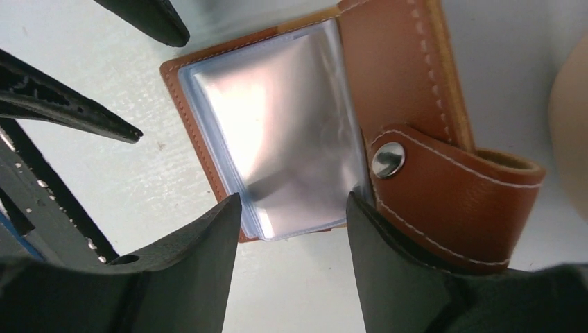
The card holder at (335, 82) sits 11.9 centimetres from the camera.
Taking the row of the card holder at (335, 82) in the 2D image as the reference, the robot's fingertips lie below it.
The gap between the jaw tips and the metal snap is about 6.4 centimetres.
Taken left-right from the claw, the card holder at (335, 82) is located 1.7 centimetres to the right.
